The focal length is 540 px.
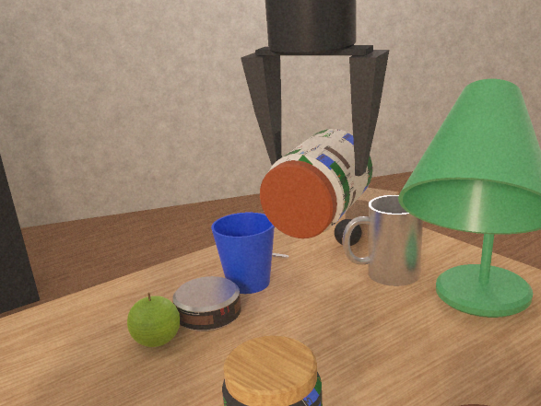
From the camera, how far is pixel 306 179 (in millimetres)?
528

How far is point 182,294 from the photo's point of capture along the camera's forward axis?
26.52 inches

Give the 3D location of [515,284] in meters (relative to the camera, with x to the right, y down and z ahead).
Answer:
(0.306, 0.102, 0.680)

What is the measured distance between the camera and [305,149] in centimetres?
55.8

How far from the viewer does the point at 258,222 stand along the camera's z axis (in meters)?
0.764

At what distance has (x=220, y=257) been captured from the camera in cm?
72.7

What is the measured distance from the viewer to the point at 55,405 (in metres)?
0.543

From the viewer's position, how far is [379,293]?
0.713m

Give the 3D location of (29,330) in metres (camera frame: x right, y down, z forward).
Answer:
(-0.311, 0.165, 0.679)

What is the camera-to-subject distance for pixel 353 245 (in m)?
0.854

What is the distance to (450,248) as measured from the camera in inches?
32.43
